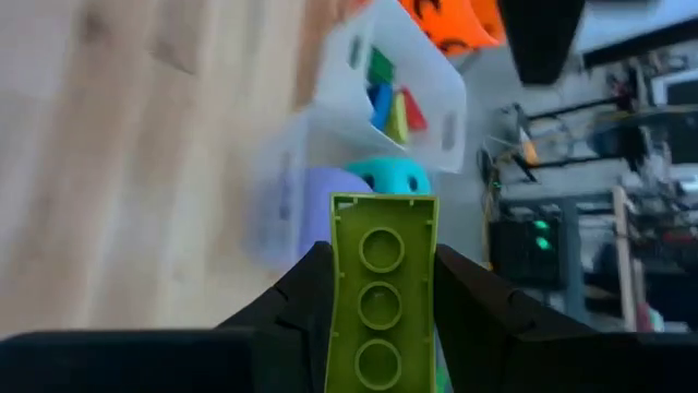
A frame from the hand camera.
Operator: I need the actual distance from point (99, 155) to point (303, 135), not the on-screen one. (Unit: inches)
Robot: about 5.5in
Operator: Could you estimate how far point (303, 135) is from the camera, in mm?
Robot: about 266mm
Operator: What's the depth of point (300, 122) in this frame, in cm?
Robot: about 26.9cm
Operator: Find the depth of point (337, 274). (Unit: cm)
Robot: about 10.0cm
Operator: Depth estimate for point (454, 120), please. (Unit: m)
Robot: about 0.480m
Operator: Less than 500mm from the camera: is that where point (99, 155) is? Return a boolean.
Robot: true
